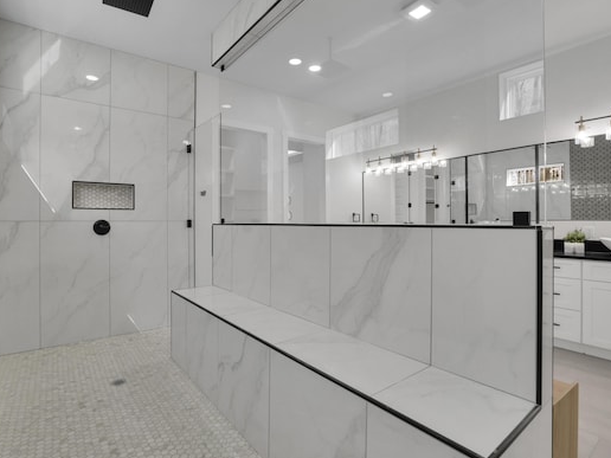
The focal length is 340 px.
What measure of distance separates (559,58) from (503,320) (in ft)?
11.2

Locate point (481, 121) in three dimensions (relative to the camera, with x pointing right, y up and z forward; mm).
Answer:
(653, 404, 1297)

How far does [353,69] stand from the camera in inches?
71.0

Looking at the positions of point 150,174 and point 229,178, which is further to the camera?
point 150,174

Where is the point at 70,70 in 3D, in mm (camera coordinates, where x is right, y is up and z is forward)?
(-2225, 1498, 3018)

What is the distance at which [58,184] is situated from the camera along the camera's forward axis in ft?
9.78

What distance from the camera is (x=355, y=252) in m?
1.71

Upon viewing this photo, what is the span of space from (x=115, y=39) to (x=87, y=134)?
94cm

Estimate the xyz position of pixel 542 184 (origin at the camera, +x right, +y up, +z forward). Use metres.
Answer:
(0.81, 0.15, 1.20)

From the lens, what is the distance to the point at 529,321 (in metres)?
1.14

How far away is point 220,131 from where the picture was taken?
9.77ft

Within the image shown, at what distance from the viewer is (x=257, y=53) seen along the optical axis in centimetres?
248

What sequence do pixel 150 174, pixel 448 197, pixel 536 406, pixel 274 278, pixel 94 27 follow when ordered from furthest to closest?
pixel 150 174, pixel 94 27, pixel 274 278, pixel 448 197, pixel 536 406

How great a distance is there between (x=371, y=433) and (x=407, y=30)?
162cm

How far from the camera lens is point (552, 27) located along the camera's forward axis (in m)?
2.97

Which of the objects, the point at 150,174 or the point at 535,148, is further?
the point at 150,174

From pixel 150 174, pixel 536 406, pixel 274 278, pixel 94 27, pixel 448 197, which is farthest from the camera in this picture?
pixel 150 174

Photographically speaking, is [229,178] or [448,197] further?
[229,178]

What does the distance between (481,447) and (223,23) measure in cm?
324

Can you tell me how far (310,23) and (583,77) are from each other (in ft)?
9.37

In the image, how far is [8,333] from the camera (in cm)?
277

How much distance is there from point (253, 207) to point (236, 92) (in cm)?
98

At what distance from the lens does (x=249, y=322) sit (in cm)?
197
